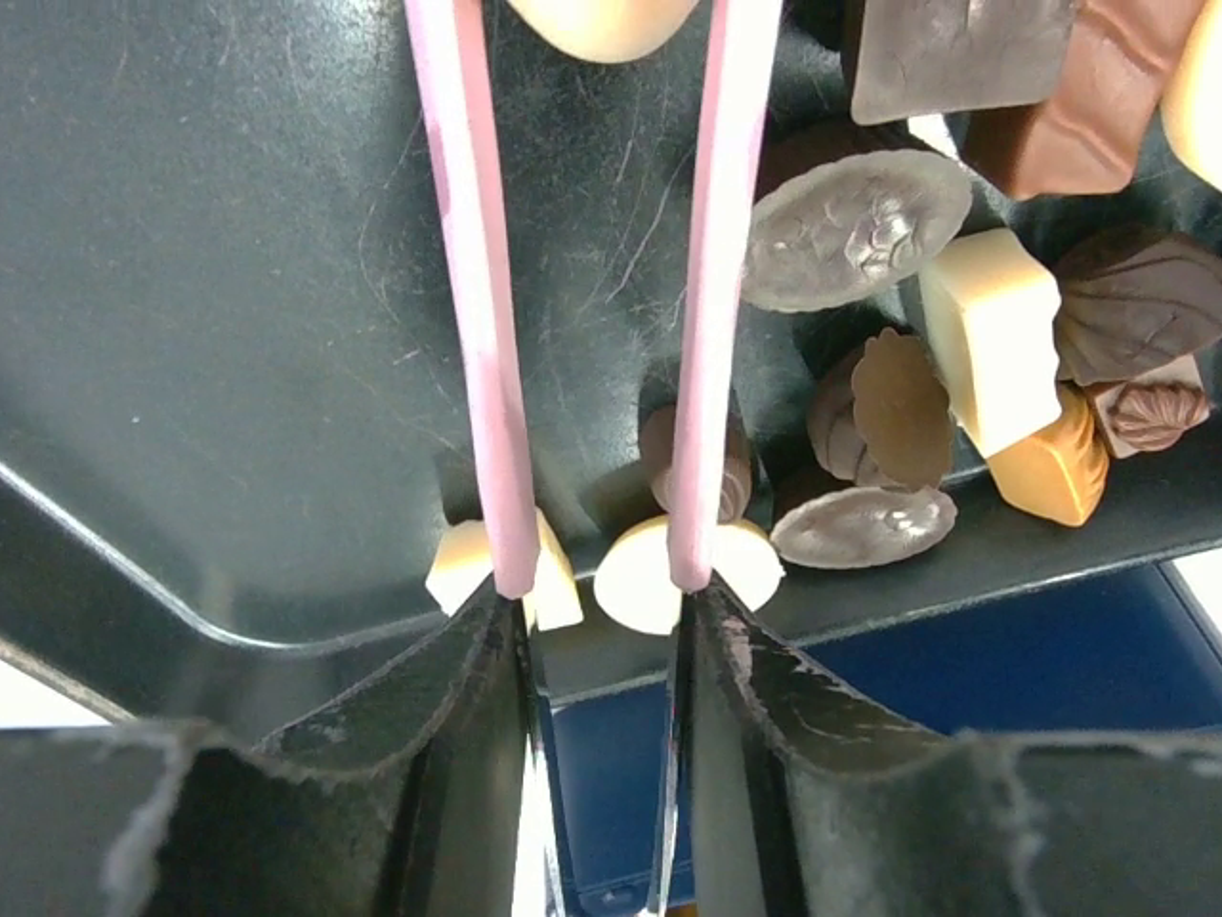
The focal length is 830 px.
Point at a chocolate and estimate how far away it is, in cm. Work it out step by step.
Position in the image: (1152, 291)
Opposite edges: (1138, 226), (1159, 365)
Size in the image = √((1159 - 1138)² + (365 - 226)²) = 141 px
Real size ≈ 2.2 cm
Distance from the camera = focal length · real size / size in the image = 830 · 2.2 / 141 = 13.0 cm
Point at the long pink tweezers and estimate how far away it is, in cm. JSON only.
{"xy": [438, 46], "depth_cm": 8.4}
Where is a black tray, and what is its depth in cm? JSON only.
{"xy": [134, 425], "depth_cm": 15.6}
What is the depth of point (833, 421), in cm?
14.4
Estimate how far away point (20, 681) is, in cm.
21.5
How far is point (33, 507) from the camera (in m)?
0.167
